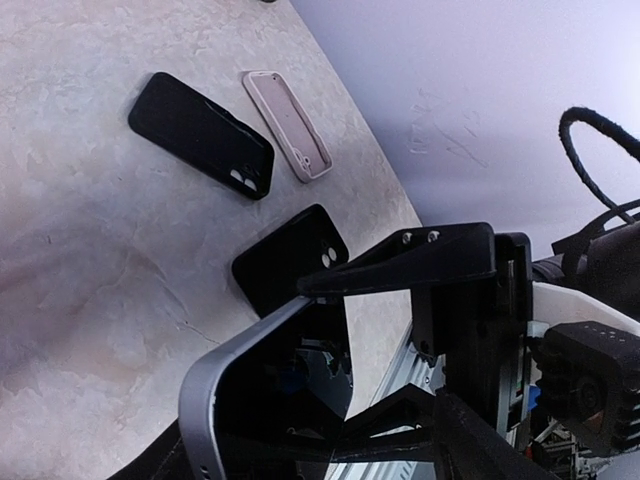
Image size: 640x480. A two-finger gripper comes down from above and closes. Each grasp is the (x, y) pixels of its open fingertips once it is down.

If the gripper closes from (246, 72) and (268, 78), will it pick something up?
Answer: No

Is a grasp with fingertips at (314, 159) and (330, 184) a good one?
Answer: Yes

